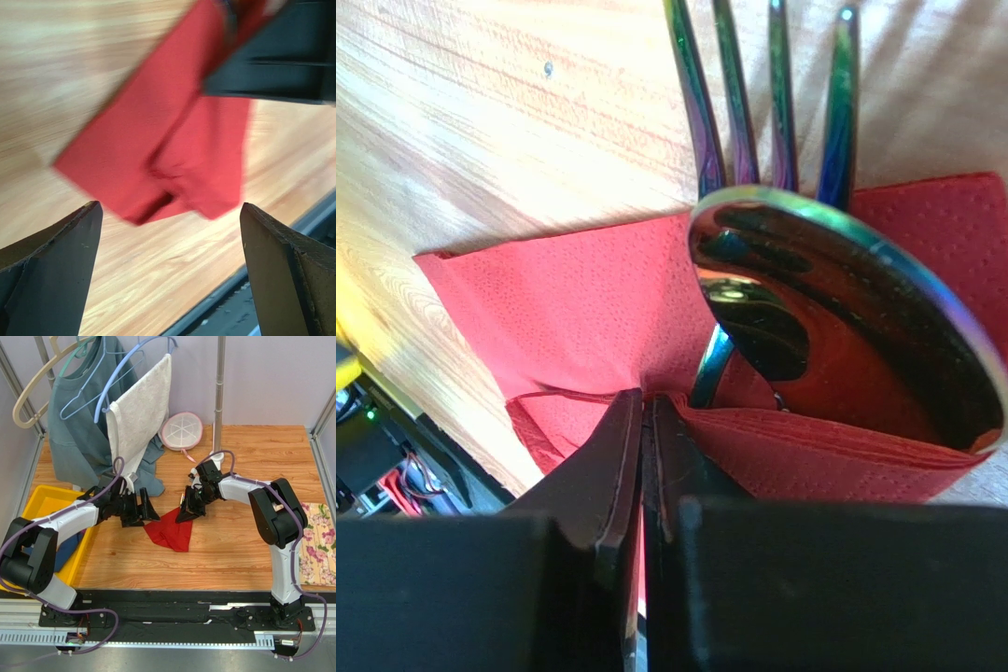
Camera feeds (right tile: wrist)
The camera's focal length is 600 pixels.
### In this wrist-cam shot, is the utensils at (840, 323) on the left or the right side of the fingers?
Right

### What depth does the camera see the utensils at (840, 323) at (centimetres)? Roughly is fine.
9 centimetres

